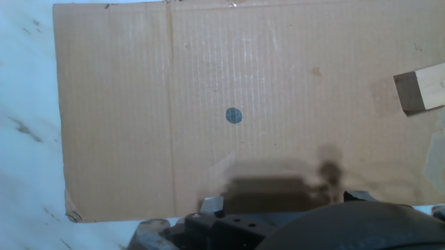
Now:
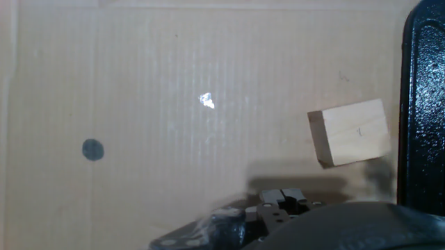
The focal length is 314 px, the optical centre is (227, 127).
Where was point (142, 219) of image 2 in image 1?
[274, 164]
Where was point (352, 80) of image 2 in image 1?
[425, 50]
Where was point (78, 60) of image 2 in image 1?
[218, 49]
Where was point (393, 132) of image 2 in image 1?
out of view
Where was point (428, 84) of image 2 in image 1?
out of view
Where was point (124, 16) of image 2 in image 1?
[250, 13]
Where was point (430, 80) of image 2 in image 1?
out of view
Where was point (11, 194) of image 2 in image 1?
[176, 153]
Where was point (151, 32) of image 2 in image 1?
[271, 24]
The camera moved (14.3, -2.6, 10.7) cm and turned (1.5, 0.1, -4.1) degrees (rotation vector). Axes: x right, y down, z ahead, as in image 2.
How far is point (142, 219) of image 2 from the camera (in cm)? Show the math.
Same point in image 1: (274, 164)
Lens distortion: small
Corrected for the turn = (274, 164) rotated by (-1.5, -0.1, 4.1) degrees = (271, 176)
Disparity in x = 271 - 142 = 129 px
Pixels from centre = 271 - 227 = 44 px
Depth = (focal length * move right - pixels from centre * move ahead) / disparity = (314 * 14.3 - 44 * 10.7) / 129 = (4490.2 - 470.8) / 129 = 4019.4 / 129 = 31.2 cm
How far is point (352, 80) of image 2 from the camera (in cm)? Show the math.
Same point in image 1: (425, 50)
Lens distortion: small
Corrected for the turn = (425, 50) rotated by (-1.5, -0.1, 4.1) degrees = (428, 73)
Disparity in x = 428 - 352 = 76 px
Pixels from centre = 428 - 227 = 201 px
Depth = (focal length * move right - pixels from centre * move ahead) / disparity = (314 * 14.3 - 201 * 10.7) / 76 = (4490.2 - 2150.7) / 76 = 2339.5 / 76 = 30.8 cm
